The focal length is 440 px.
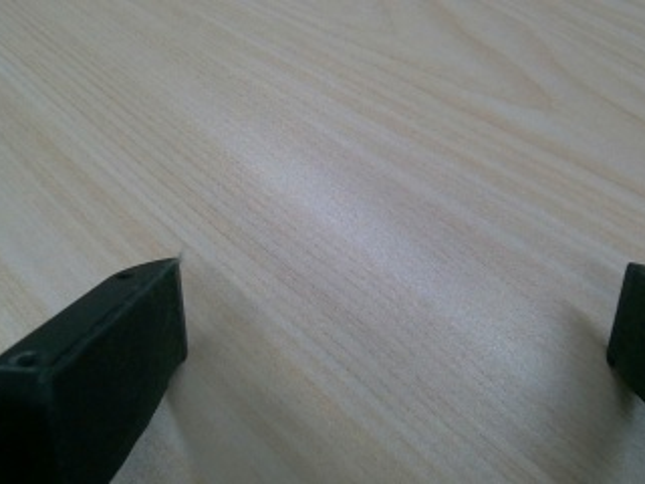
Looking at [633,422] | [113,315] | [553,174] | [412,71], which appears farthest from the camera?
[412,71]

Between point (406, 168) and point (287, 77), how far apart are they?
0.049 m

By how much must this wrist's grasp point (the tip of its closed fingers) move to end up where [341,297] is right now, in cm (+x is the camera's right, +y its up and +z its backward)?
(-1.2, -0.7, 0.8)

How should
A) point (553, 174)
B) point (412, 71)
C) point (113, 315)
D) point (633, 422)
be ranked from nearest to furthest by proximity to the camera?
1. point (113, 315)
2. point (633, 422)
3. point (553, 174)
4. point (412, 71)

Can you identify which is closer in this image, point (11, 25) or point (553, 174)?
point (553, 174)

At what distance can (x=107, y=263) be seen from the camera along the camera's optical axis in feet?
0.366

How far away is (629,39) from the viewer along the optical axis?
13.7cm

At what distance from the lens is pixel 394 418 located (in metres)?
0.091

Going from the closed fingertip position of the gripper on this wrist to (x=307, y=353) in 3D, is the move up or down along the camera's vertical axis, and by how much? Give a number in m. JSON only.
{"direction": "down", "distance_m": 0.019}

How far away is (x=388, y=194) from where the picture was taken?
0.116 meters

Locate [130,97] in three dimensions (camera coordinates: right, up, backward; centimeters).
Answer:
(-5.8, 4.4, -13.7)

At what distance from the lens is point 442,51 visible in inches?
5.47

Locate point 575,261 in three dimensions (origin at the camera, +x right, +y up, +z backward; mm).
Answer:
(63, -5, -104)

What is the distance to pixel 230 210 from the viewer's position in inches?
4.58

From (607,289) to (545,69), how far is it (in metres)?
0.074

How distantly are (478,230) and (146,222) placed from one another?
86mm

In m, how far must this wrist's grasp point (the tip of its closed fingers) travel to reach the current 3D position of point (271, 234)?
0.030

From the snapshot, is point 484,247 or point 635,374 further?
point 484,247

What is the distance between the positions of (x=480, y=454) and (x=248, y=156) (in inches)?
3.66

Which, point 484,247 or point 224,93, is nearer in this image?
point 484,247

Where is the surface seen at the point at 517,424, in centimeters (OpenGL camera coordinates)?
(4.1, -3.8, -8.9)

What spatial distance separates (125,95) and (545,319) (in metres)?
0.133

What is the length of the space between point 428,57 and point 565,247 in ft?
0.241

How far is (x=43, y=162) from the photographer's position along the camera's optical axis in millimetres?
127

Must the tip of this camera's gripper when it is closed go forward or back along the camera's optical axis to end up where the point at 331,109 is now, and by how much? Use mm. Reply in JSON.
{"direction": "forward", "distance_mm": 18}

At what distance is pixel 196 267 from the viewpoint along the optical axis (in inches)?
4.32

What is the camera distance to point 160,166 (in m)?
0.124
